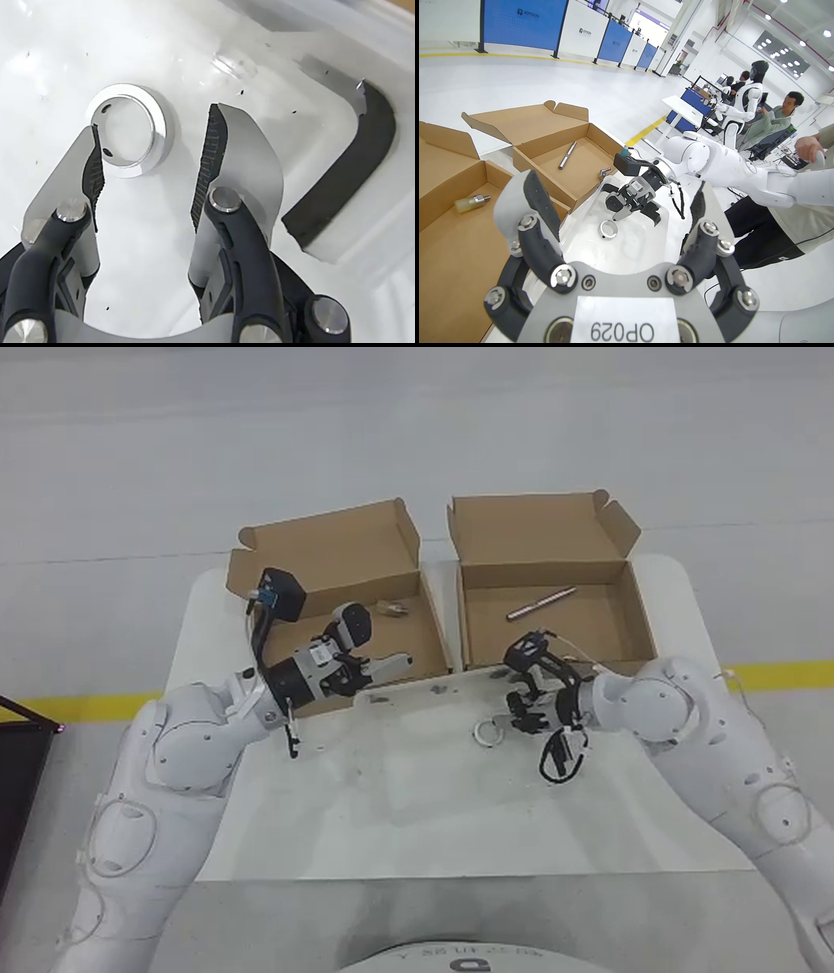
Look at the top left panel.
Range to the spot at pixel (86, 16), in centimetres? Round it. 17cm
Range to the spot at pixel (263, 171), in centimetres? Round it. 9cm
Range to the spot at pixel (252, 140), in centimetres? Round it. 9cm
